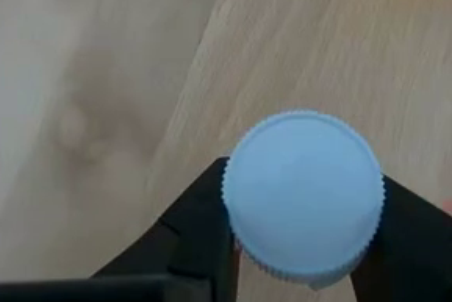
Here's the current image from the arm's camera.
How wide should I open the fingers to get around the white cap seen at (302, 186)? -> Approx. 0.026 m
Give me the range from the camera to the white cap seen at (302, 186). -> Approx. 0.082 m
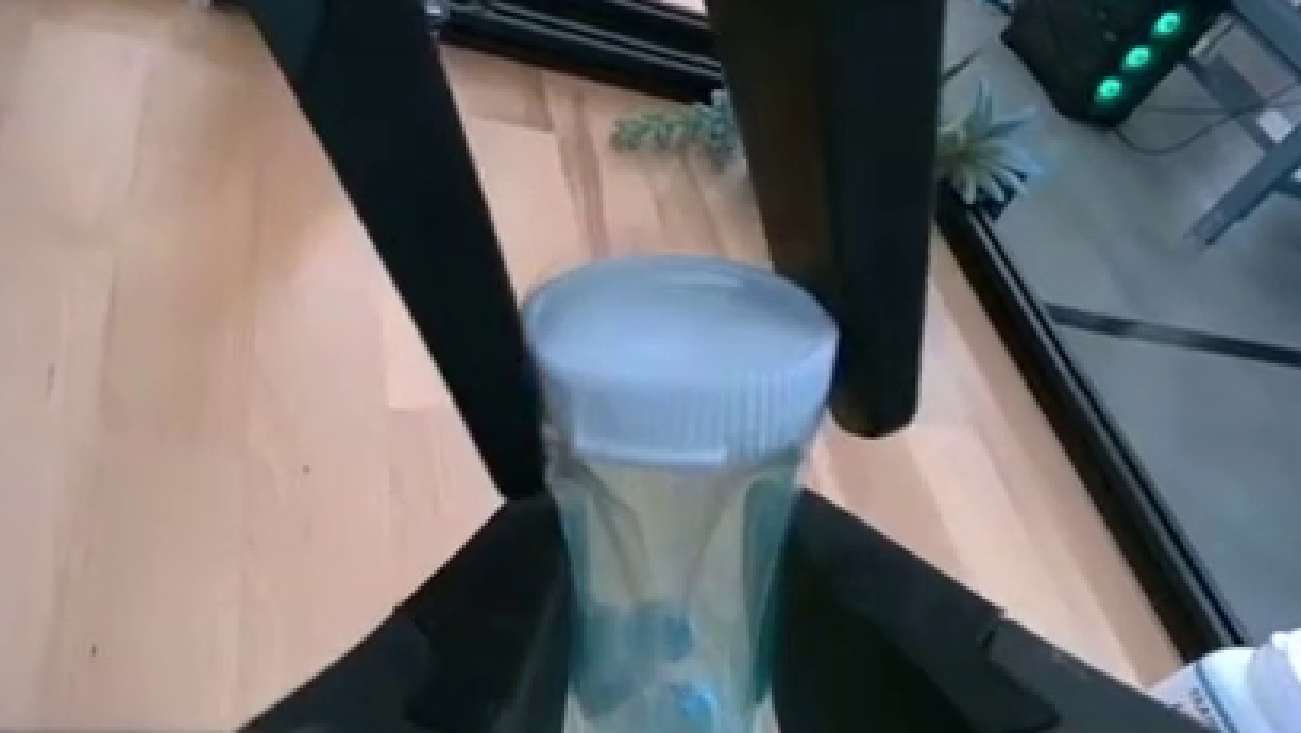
Give me the range from the camera to the white cap seen at (683, 342). -> Approx. 0.085 m
